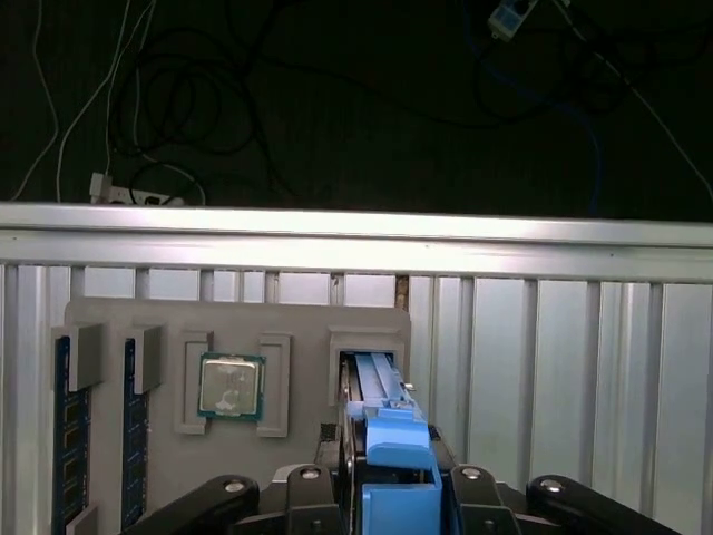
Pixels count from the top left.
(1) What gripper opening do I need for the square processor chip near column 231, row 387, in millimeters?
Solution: 36
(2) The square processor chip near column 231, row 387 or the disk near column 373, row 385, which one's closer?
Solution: disk
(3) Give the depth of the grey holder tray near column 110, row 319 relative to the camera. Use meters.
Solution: 0.258
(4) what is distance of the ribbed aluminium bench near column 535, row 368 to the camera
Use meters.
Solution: 0.272
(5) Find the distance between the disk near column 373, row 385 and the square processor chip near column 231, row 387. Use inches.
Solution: 4.3
